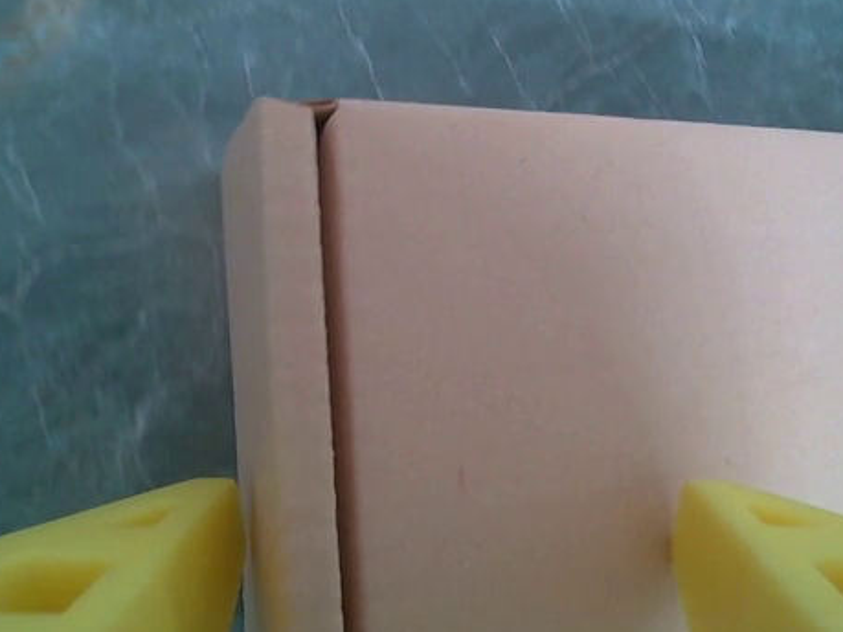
claw tip to the box near column 517, row 322 distance:
2.6 centimeters.
